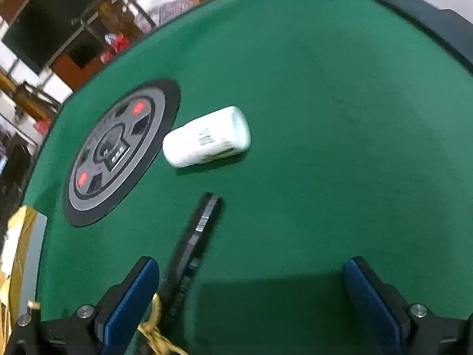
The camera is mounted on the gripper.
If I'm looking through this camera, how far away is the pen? 0.141 metres
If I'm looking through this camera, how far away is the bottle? 0.154 metres
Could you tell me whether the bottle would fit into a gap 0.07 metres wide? yes
